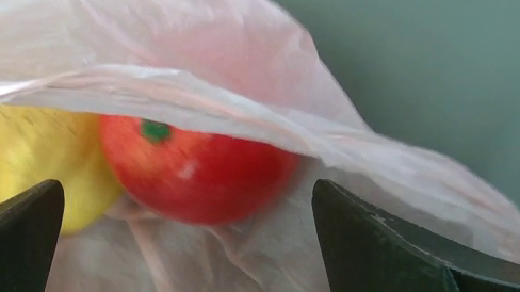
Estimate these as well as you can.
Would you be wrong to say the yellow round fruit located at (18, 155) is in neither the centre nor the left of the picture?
yes
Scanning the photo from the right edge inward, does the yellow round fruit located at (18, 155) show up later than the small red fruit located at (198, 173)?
yes
